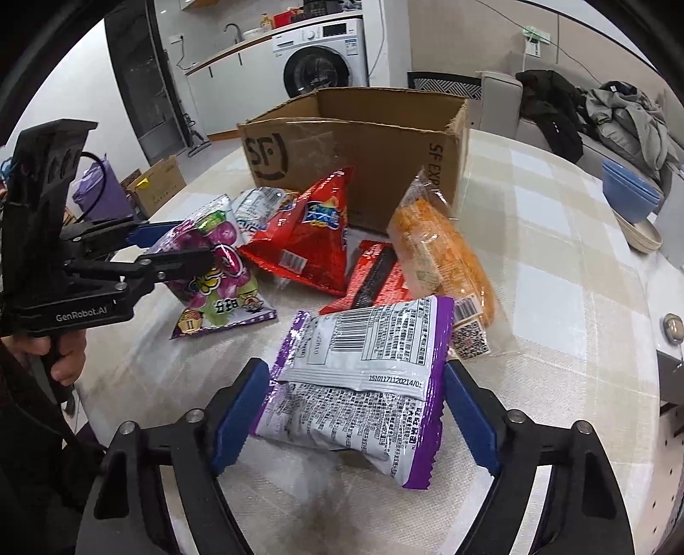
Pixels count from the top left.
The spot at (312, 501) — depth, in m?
0.124

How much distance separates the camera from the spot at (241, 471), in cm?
13.7

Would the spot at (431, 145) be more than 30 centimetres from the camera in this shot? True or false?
false

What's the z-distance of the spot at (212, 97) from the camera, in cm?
173.7

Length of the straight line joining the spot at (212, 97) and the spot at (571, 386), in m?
3.044

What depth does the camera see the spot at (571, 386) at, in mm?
141

